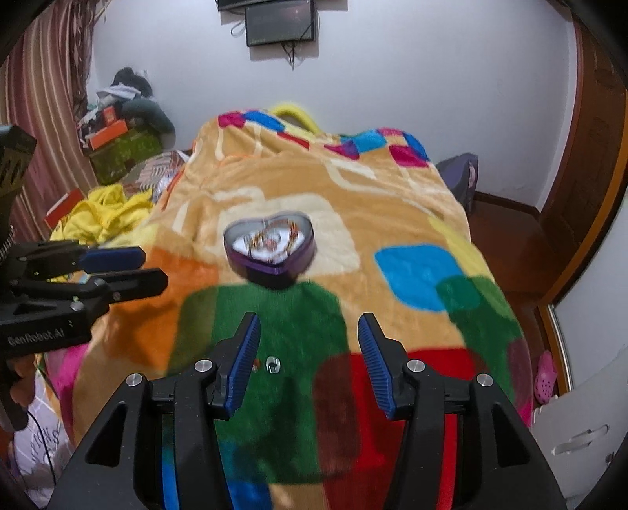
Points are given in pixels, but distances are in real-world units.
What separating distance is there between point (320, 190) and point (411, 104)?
129.5cm

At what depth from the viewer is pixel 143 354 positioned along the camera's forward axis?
160mm

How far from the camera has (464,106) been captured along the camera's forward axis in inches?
41.02

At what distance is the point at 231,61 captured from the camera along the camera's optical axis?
1.088 meters

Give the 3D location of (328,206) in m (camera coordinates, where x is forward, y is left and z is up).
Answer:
(0.343, -0.032, 0.076)

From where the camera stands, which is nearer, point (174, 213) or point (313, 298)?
point (313, 298)

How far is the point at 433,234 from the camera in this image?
287mm

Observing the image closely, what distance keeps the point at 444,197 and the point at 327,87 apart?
111.4 cm

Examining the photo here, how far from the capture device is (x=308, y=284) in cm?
23.0

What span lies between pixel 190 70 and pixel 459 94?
174.0 cm

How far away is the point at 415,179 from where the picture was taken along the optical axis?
1.919 feet

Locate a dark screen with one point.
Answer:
[281, 17]

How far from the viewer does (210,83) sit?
1202 mm

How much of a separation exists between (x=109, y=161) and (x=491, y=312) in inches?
78.25

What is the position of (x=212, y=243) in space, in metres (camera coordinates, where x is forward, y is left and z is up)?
(0.297, 0.120, 0.021)

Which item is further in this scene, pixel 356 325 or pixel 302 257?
pixel 302 257

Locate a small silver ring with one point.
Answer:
[273,364]

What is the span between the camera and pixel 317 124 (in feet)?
4.471
